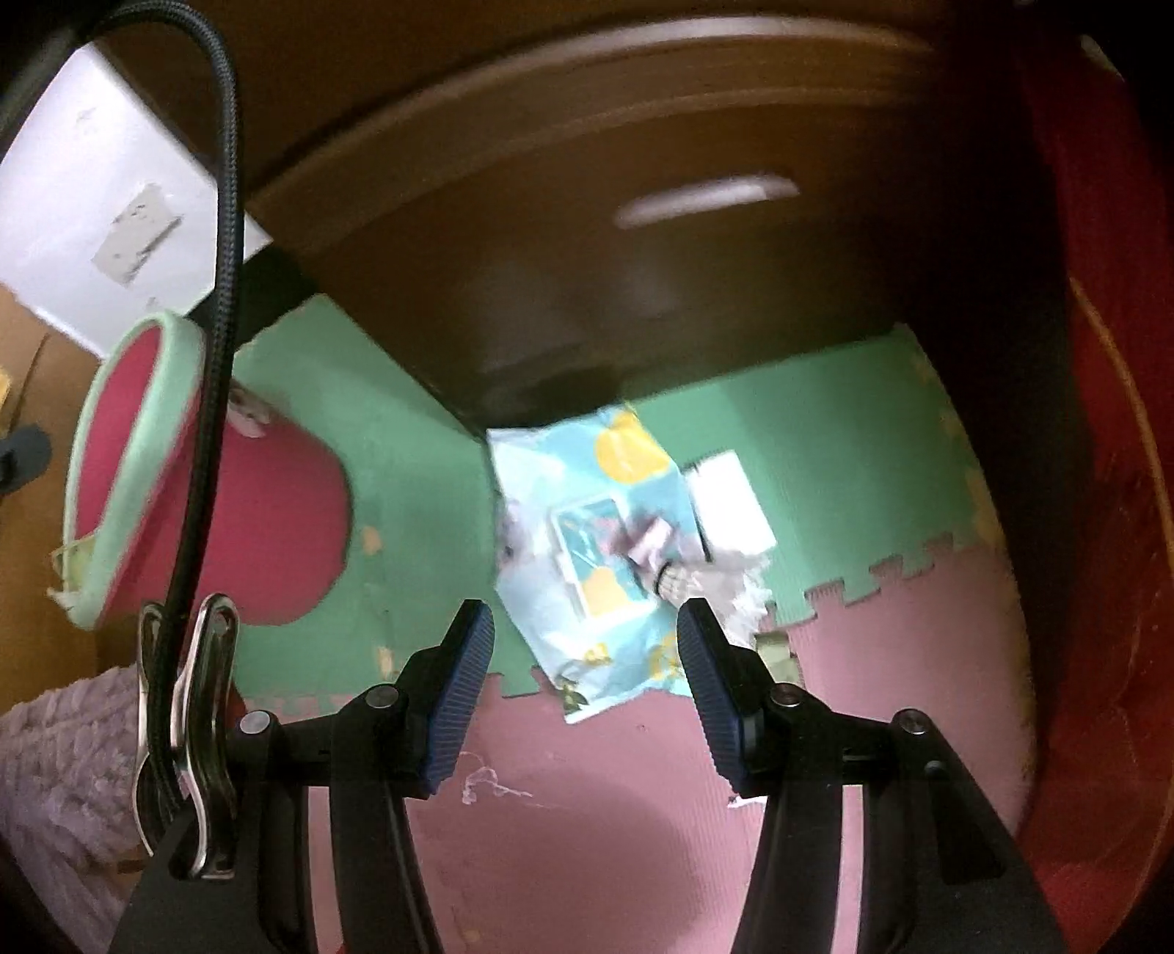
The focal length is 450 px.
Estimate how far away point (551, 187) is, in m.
0.16
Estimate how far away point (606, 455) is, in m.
0.33
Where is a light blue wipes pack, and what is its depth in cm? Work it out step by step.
Position in the image: (585, 485)
Opposite edges: (571, 420), (624, 700)
Size in pixels = √((624 - 571)² + (700 - 420)²) = 285 px
Actual size ≈ 20.1 cm
Distance = focal length · actual size / size in pixels = 450 · 20.1 / 285 = 31.7 cm
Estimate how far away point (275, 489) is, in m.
0.28
